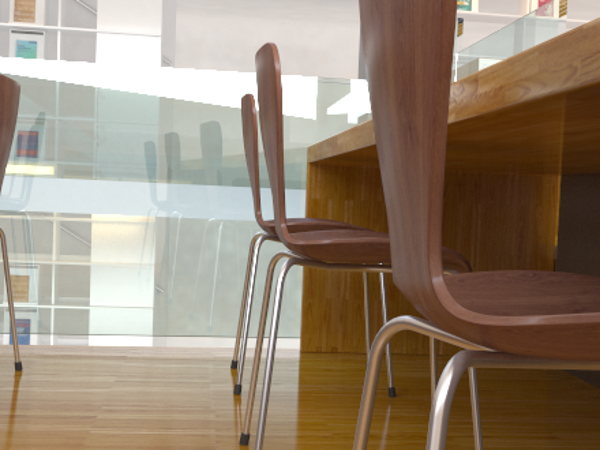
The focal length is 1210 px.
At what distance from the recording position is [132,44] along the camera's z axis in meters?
9.30

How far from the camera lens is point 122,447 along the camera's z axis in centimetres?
218

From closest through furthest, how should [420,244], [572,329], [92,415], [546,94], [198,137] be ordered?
1. [572,329]
2. [420,244]
3. [546,94]
4. [92,415]
5. [198,137]

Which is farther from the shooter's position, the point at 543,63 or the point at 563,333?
the point at 543,63

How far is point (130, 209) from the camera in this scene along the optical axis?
11.6 feet

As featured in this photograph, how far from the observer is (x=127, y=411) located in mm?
2542

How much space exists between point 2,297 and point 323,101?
108 cm

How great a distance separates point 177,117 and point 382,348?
2.57 metres

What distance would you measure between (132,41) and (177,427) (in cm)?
721

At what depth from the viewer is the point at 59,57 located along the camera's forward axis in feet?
30.5

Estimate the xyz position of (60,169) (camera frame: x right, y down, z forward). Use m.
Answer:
(-0.67, -0.15, 3.51)

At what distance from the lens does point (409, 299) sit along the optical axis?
0.95 meters

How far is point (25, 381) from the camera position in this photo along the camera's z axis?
289 cm

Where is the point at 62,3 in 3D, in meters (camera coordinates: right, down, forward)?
(-1.76, -1.64, 9.34)

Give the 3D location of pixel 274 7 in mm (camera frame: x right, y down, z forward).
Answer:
(-242, -2194, 12470)

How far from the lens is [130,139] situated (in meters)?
3.54

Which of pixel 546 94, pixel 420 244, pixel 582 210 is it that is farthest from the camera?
pixel 582 210

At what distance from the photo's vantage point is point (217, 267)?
11.8 ft

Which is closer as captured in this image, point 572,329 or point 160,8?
point 572,329

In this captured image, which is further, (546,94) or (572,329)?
(546,94)

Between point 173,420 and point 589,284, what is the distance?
1.49 metres

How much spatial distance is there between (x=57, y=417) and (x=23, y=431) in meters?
0.15

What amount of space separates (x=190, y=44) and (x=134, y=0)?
4163 millimetres
